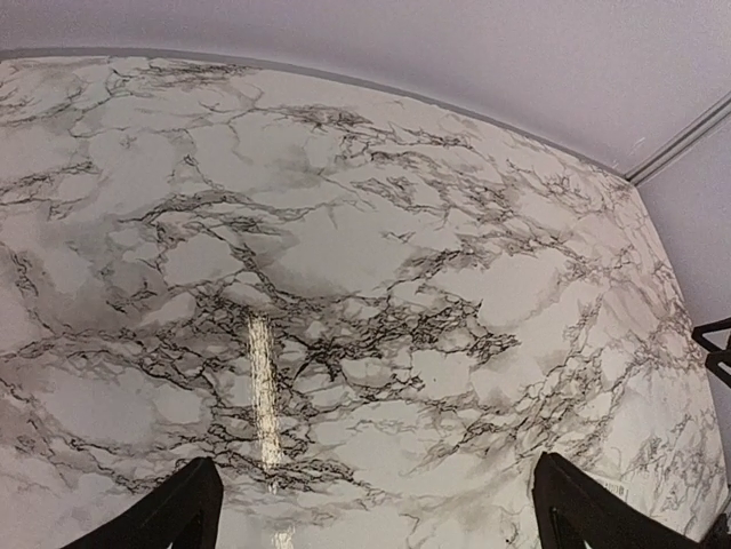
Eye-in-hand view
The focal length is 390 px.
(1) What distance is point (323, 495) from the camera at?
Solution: In this image, the depth of point (323, 495) is roughly 0.226m.
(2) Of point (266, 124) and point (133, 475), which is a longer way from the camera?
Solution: Between point (133, 475) and point (266, 124), the one that lies farther from the camera is point (266, 124).
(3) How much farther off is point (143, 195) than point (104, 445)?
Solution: The distance from the camera to point (143, 195) minus the distance to point (104, 445) comes out to 0.077m.
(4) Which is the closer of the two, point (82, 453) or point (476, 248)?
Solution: Measured from the camera, the closer of point (82, 453) and point (476, 248) is point (82, 453).
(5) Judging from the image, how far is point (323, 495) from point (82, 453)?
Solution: The vector from point (323, 495) to point (82, 453) has a length of 0.158m.
